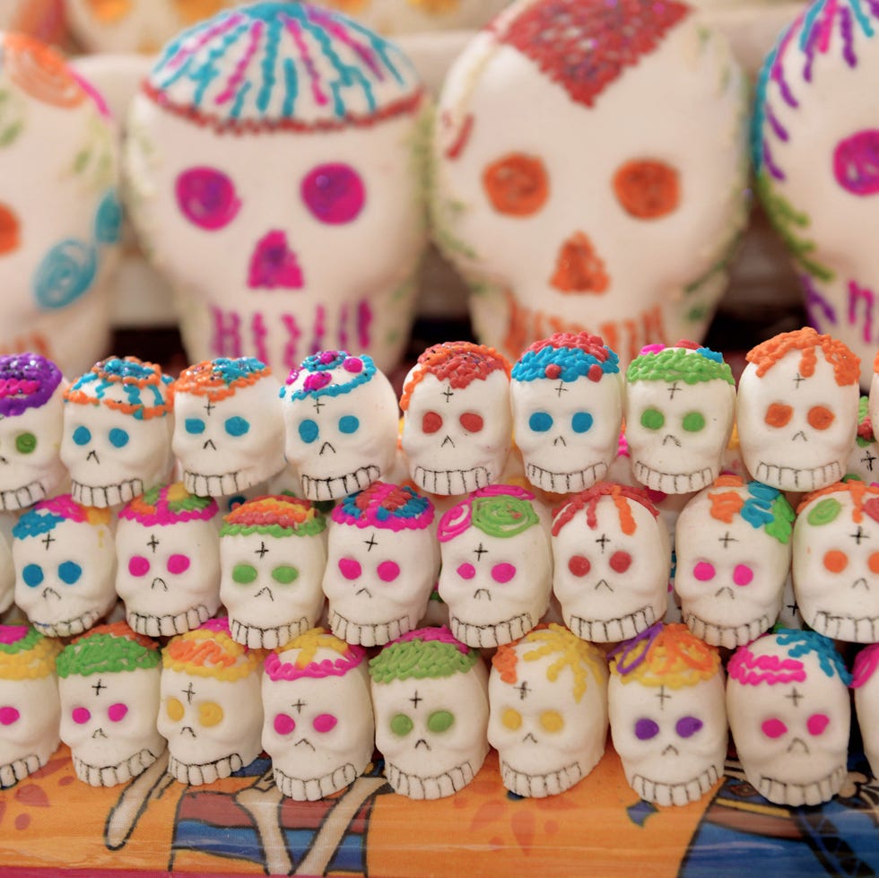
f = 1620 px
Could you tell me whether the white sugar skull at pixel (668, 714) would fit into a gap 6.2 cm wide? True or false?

True

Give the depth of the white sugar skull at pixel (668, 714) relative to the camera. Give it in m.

Approx. 0.357 m

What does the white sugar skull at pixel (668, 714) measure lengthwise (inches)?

Approx. 1.6 in

